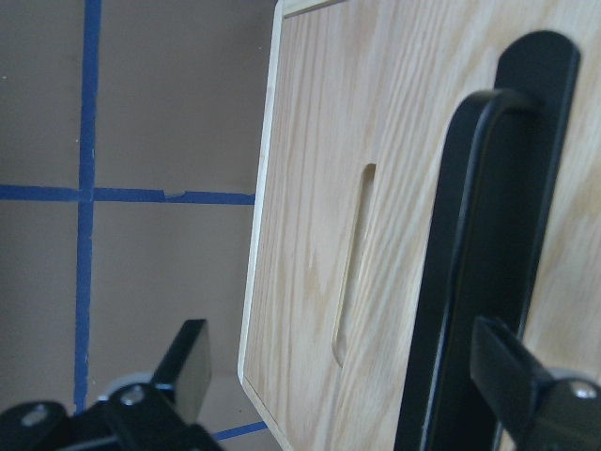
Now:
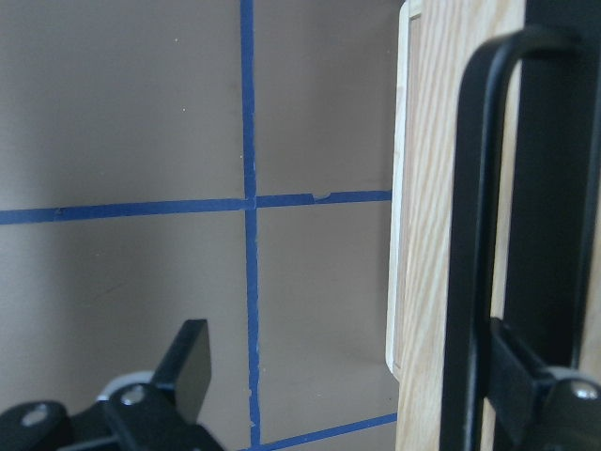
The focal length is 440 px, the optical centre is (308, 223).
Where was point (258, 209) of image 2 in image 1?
[95, 203]
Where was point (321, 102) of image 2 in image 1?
[180, 92]
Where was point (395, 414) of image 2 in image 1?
[246, 426]
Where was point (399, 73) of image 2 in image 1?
[270, 73]
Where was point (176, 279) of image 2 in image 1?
out of view
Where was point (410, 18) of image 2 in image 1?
[284, 16]
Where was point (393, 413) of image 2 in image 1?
[243, 426]
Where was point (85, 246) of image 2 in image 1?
out of view
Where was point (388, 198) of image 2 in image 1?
[251, 203]
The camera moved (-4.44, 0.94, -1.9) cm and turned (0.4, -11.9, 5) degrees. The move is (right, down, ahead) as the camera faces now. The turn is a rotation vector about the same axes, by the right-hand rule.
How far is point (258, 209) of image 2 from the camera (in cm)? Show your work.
Same point in image 1: (95, 203)
Lens distortion: small
Corrected for the turn = (95, 203) rotated by (-0.4, 11.9, -5) degrees = (198, 221)
Disparity in x = 198 − 258 = -60 px
Pixels from centre = 198 − 308 = -110 px
Depth = (focal length × move right − pixels from centre × move ahead) / disparity = (440 × (-4.44) − (-110) × (-1.9)) / (-60) = (-1953.6 − 209) / (-60) = -2162.6 / (-60) = 36.0 cm
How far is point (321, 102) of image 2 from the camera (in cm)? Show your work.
Same point in image 1: (180, 92)
Lens distortion: small
Corrected for the turn = (180, 92) rotated by (-0.4, 11.9, -5) degrees = (265, 108)
Disparity in x = 265 − 321 = -56 px
Pixels from centre = 265 − 308 = -43 px
Depth = (focal length × move right − pixels from centre × move ahead) / disparity = (440 × (-4.44) − (-43) × (-1.9)) / (-56) = (-1953.6 − 81.7) / (-56) = -2035.3 / (-56) = 36.3 cm
